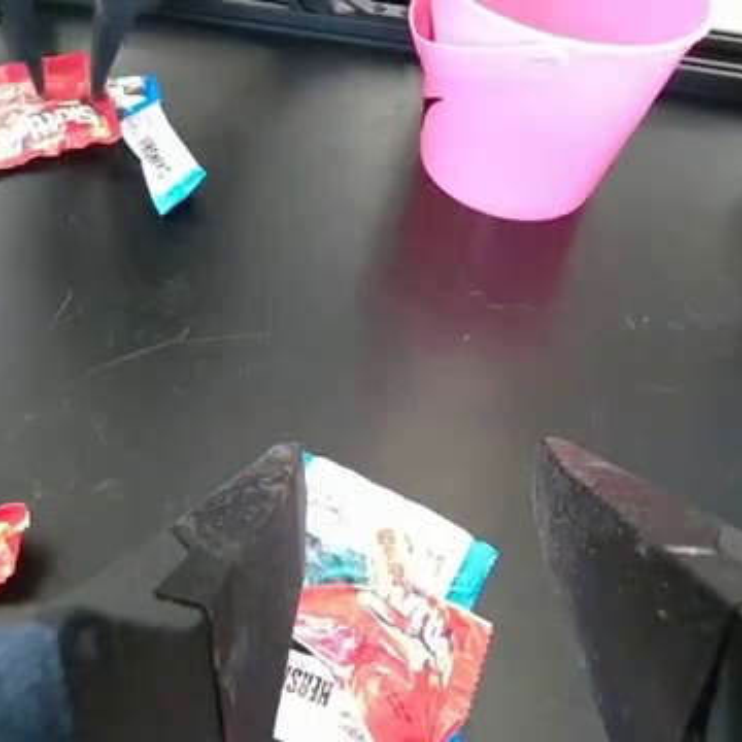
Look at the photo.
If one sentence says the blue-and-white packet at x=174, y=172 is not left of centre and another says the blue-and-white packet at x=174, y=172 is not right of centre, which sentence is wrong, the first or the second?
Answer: the first
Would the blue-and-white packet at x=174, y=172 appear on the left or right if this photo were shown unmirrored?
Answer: left
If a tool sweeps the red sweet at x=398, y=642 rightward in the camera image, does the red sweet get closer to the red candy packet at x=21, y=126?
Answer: no
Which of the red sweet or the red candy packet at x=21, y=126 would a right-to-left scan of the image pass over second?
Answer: the red candy packet
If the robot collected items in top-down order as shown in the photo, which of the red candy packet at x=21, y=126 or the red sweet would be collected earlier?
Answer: the red candy packet
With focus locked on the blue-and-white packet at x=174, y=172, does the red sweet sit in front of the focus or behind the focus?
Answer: in front of the focus
